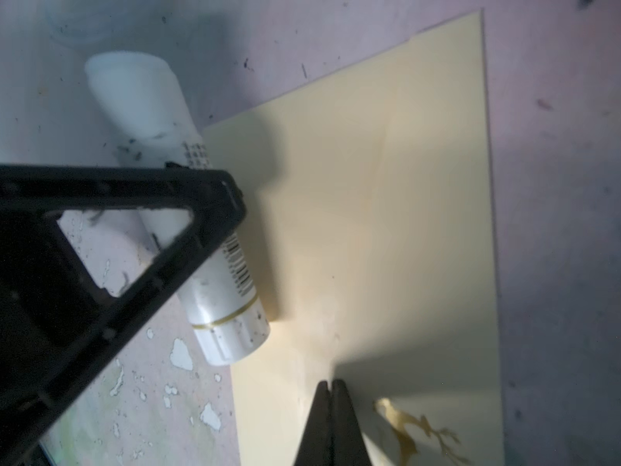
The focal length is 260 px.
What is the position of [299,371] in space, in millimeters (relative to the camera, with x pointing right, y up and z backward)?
(-4, -53, -105)

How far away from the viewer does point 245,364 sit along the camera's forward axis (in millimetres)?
123

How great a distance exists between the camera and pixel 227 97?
0.116 m

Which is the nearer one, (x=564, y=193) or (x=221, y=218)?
(x=564, y=193)

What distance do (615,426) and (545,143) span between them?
6.5 cm

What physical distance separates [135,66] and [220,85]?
0.044m

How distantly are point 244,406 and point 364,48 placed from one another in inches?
5.76

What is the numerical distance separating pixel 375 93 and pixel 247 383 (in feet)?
0.409

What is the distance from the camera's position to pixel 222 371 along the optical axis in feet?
0.436

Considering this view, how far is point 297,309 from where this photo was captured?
0.338ft

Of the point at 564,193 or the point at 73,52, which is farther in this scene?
the point at 73,52

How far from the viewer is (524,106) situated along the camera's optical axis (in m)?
0.061

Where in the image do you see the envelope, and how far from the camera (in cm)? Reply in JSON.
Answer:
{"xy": [413, 202], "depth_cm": 7.7}

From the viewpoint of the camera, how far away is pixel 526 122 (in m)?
0.061

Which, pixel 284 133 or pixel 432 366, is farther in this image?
pixel 284 133

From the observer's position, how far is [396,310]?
0.081 metres

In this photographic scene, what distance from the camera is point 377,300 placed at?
0.278ft

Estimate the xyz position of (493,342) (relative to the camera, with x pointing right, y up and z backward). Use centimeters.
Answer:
(5.0, -2.8, -6.8)

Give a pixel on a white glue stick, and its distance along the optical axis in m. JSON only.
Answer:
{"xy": [148, 101], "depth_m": 0.080}
